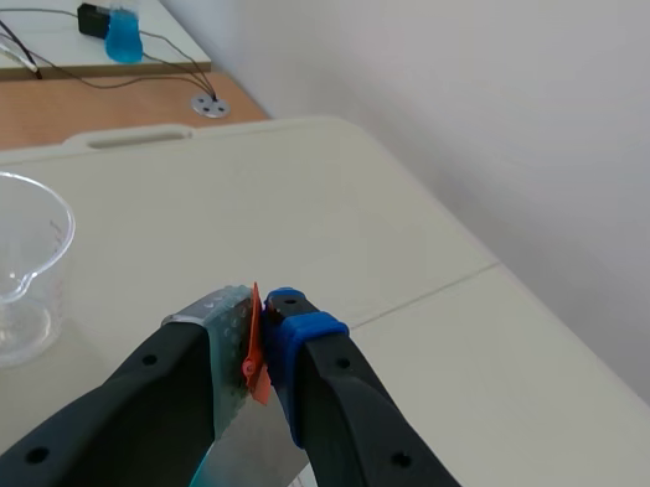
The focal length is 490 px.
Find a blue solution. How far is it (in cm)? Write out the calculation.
Location: (122, 42)
Opposite edges: (107, 35), (139, 35)
Apparent size = 139 - 107 = 32 px
Physical size ≈ 5.8 cm
Depth = focal length × physical size / apparent size = 490 × 5.8 / 32 = 88.8 cm
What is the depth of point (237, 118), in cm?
91.7
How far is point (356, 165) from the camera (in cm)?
53.6
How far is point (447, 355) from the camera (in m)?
0.395
